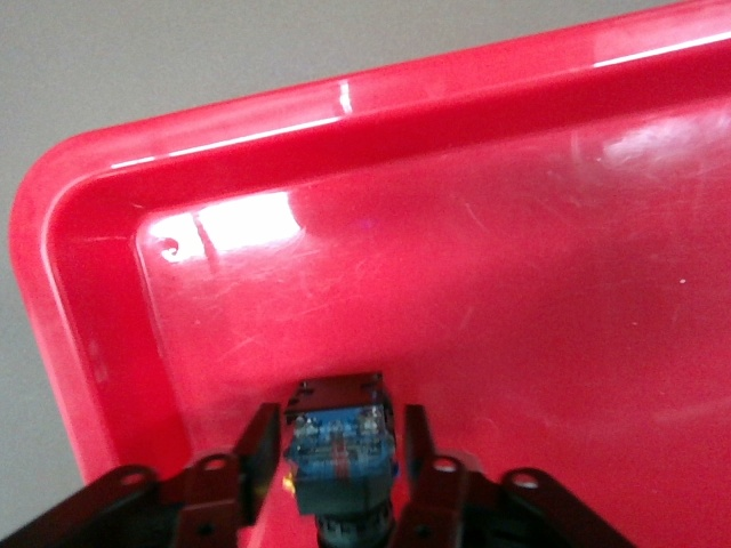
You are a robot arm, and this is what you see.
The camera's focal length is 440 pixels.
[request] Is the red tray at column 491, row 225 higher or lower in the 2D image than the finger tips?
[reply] higher
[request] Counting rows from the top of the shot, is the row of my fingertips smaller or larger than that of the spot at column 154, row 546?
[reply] smaller
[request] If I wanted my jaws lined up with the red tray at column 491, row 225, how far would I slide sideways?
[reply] right 2.1 inches
